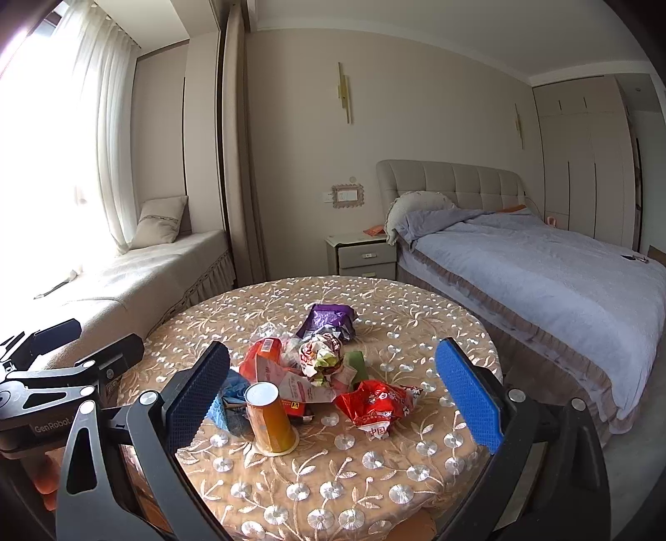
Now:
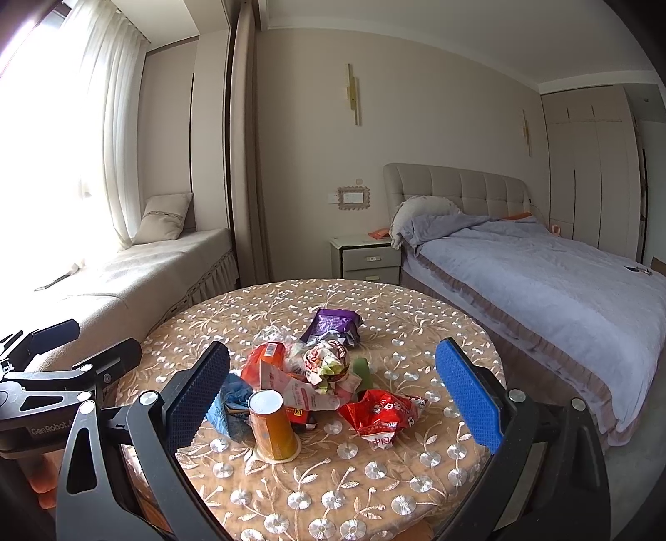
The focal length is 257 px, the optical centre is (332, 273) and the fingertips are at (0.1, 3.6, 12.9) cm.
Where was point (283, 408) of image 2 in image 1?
[279, 400]
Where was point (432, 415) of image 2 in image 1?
[428, 405]
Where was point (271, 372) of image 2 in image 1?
[267, 366]
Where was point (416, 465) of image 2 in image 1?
[412, 455]
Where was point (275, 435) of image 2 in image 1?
[273, 427]
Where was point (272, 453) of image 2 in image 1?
[270, 446]
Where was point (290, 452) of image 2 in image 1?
[288, 444]
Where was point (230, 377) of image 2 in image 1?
[228, 373]
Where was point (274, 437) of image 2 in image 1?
[271, 430]
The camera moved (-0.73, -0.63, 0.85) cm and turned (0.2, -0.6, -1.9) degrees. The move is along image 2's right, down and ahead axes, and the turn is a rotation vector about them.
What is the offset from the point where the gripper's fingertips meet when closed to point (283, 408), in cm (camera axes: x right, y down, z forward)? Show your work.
Match in image 1: (279, 400)
Lens distortion: too large to triangulate
Depth ≈ 23.1 cm
Right of the camera ≈ -4.9 cm
Down from the camera ≈ 13.7 cm
Offset = (right, down, depth) − fingertips = (-4.9, 13.7, 23.1) − (0.1, 3.6, 12.9) = (-5.0, 10.1, 10.2) cm
Between the fingers? no
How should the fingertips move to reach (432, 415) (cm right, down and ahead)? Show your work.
Match in image 1: (428, 405)
Lens distortion: too large to triangulate
Depth ≈ 28.7 cm
Right of the camera ≈ 13.5 cm
Down from the camera ≈ 19.1 cm
Offset = (right, down, depth) − fingertips = (13.5, 19.1, 28.7) − (0.1, 3.6, 12.9) = (13.4, 15.5, 15.8) cm
Between the fingers? no
